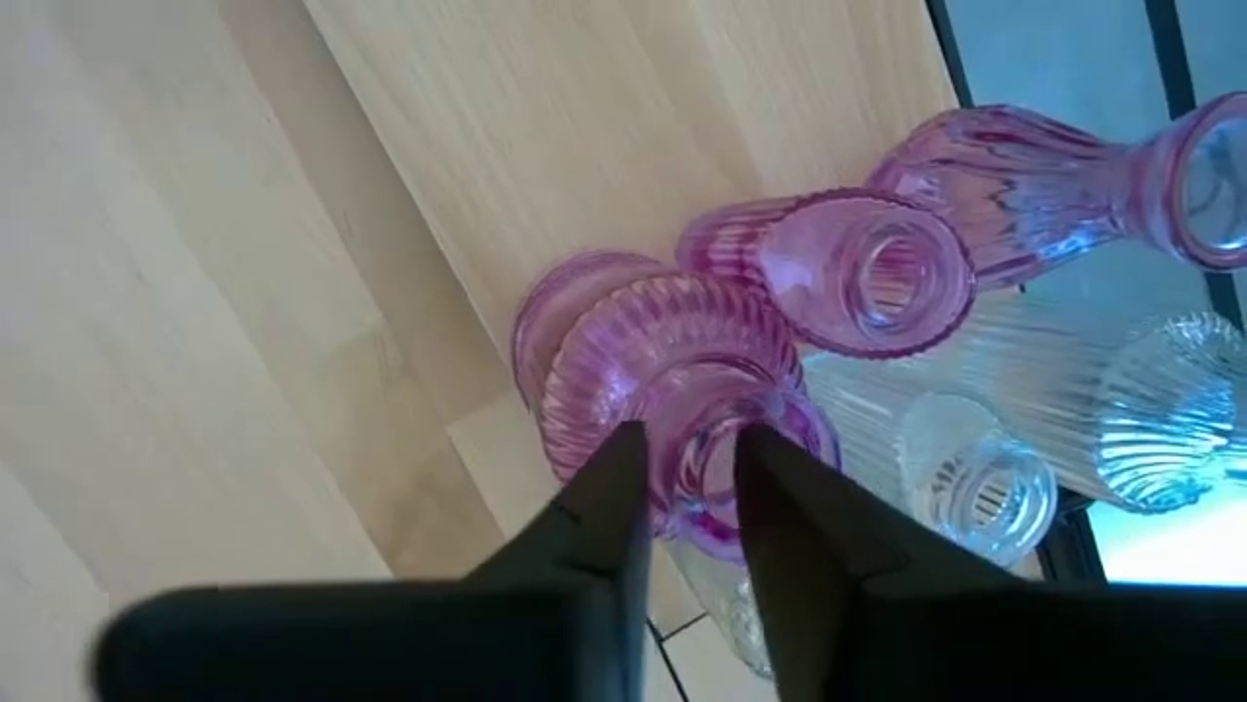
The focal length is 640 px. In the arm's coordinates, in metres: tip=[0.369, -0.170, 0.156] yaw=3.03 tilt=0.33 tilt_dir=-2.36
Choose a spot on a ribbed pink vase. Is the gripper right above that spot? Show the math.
Ribbed pink vase: at (850, 254)
Spot straight below the gripper: (683, 460)
Error right in the image ≈ 0.058 m
Error up in the image ≈ 0.038 m
Image right, in the arm's axes = (cos(yaw), sin(yaw)) = (cos(3.03), sin(3.03)) = (-0.994, 0.111)
Image up, in the arm's axes = (-sin(yaw), cos(yaw)) = (-0.111, -0.994)
Move = error right × image right + error up × image up = 0.058 × (-0.994, 0.111) + 0.038 × (-0.111, -0.994) = (-0.062, -0.031) m
New position = tip + move = (0.369, -0.170) + (-0.062, -0.031) = (0.307, -0.201) m
Length of the move = √((-0.062)² + (-0.031)²) = 0.069 m
Lined up (within 0.02 m)? 0.069 ≥ 0.02, so no
